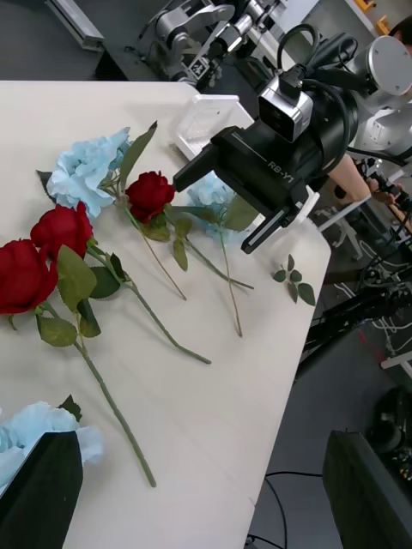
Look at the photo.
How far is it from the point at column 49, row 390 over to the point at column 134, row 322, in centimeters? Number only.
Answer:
14.4
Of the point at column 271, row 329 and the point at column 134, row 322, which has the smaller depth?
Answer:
point at column 134, row 322
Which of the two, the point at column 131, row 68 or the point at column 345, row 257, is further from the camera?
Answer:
point at column 345, row 257
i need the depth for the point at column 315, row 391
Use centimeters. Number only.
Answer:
204.3
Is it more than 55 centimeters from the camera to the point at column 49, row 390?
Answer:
No
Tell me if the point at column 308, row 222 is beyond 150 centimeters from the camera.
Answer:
No
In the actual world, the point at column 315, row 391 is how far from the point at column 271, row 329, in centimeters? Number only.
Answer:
159.5
